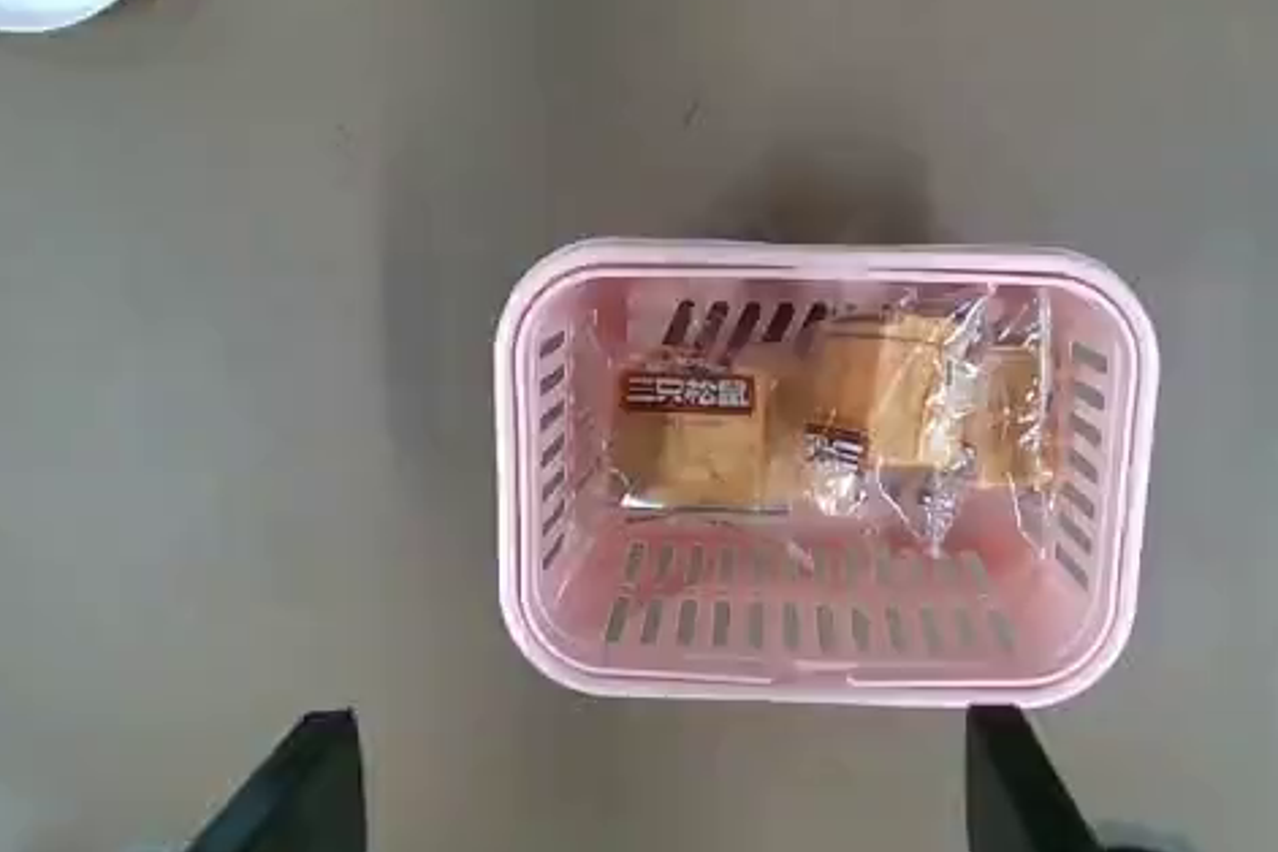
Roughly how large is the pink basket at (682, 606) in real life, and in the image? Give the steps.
True size ~ 27.7 cm
Edge pixels: (500, 466), (1145, 481)
Size in the image = sqrt((1145 - 500)**2 + (481 - 466)**2) = 645 px
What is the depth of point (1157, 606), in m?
0.606
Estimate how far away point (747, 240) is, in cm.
57.9
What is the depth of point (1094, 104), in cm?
55.8
